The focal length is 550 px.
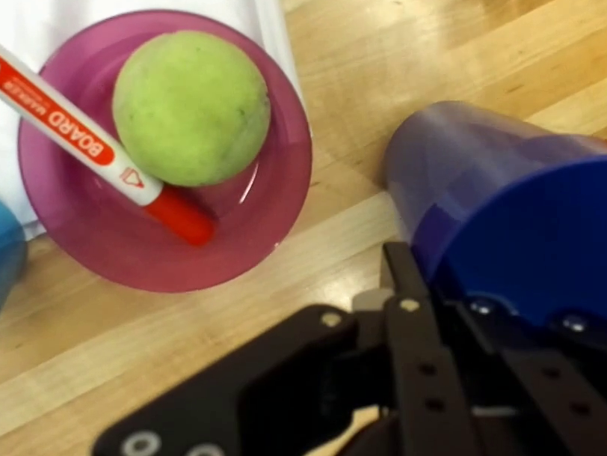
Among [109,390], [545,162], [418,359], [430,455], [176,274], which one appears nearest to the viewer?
[430,455]

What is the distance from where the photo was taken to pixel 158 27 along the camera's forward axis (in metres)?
0.223

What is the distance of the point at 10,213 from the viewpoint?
0.266m

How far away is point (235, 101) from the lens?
0.210 meters

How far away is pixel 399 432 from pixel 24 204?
0.242 metres

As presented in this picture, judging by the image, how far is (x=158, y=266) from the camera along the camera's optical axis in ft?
0.828

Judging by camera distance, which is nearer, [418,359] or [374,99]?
[418,359]

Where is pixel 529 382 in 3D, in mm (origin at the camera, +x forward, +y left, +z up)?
(94, -39, -27)

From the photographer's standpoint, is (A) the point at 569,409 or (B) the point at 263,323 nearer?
(A) the point at 569,409

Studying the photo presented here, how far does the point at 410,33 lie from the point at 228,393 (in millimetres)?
231

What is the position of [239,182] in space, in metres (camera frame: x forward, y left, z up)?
(0.276, 0.032, 0.023)

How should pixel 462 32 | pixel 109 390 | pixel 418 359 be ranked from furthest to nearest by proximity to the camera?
1. pixel 109 390
2. pixel 462 32
3. pixel 418 359

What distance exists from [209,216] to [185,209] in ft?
0.067

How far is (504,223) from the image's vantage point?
8.05 inches

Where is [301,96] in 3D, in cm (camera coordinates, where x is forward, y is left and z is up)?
(27.7, 0.1, 6.7)

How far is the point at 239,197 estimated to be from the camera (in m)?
0.278

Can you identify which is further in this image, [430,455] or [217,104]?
[217,104]

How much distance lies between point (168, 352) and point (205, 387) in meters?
0.214

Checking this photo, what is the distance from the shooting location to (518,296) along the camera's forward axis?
0.198 m

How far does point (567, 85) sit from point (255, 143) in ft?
0.604

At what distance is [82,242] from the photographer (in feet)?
0.786

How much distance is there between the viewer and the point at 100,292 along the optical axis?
0.943 ft

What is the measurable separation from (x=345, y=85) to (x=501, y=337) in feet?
0.630
